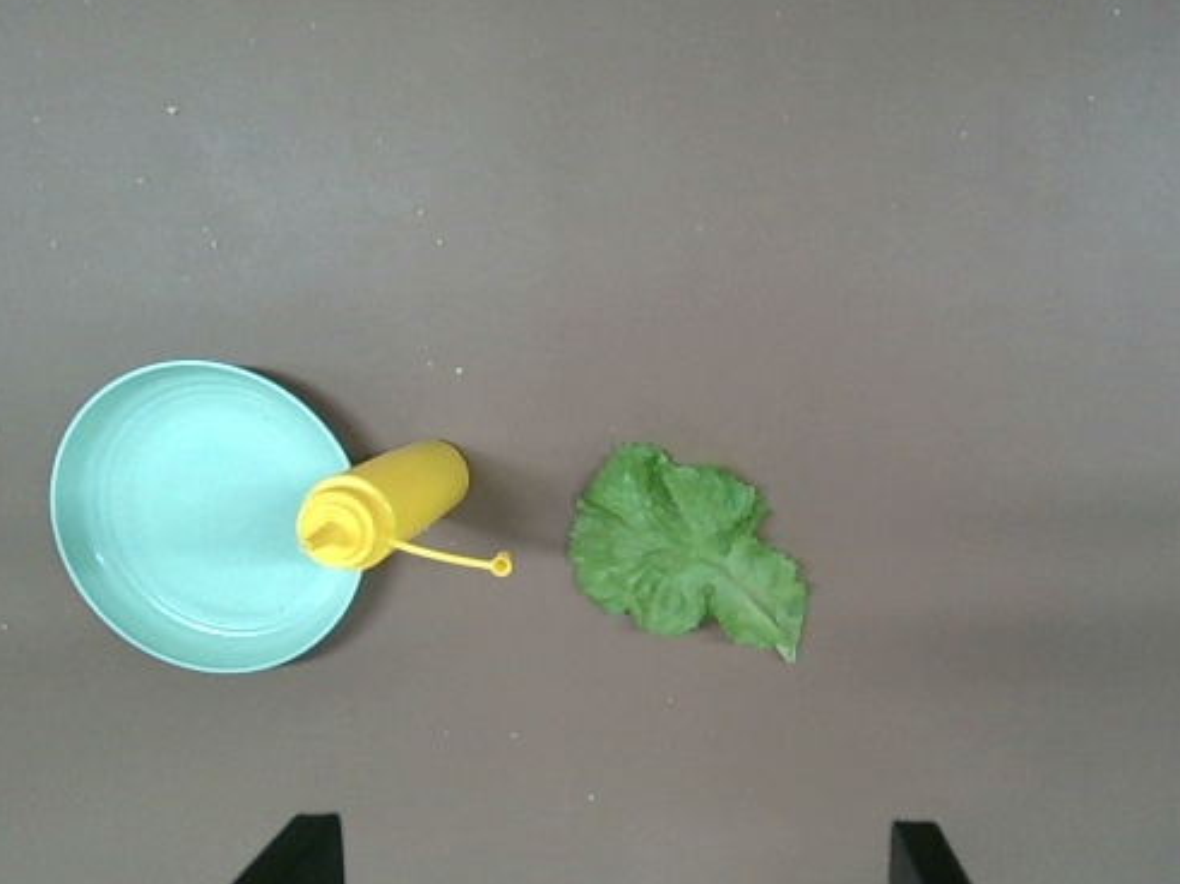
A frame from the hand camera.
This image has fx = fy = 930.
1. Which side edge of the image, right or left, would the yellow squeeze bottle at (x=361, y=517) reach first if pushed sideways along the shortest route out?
left
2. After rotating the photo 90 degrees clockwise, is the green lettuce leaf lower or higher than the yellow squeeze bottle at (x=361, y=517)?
lower
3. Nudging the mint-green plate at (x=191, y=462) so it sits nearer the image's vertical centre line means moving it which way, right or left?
right
